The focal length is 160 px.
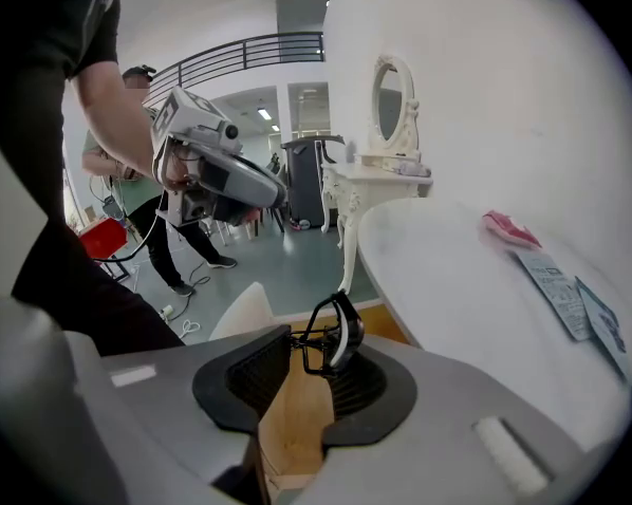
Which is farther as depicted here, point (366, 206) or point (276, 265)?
point (276, 265)

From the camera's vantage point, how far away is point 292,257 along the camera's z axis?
1484mm

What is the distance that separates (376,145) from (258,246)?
1.494m

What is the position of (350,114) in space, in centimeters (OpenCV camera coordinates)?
(41.8, -163.5, 152.8)

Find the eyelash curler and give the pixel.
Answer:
(336, 331)

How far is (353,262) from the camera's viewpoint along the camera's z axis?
3.096 feet

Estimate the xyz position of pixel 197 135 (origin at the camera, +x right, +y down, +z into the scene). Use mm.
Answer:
(-122, -122, 119)

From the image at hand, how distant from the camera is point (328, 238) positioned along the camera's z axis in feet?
5.754

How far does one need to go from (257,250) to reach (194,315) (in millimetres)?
869

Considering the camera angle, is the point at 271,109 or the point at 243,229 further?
the point at 271,109

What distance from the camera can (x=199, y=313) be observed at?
3.159ft

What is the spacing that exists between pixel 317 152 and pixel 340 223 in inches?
32.67

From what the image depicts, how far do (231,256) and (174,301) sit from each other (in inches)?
27.98

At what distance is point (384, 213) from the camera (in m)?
0.267

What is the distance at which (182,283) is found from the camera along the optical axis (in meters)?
1.161

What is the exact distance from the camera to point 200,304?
102.8cm

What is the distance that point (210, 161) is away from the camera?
0.115m

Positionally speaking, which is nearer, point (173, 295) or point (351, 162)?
point (173, 295)
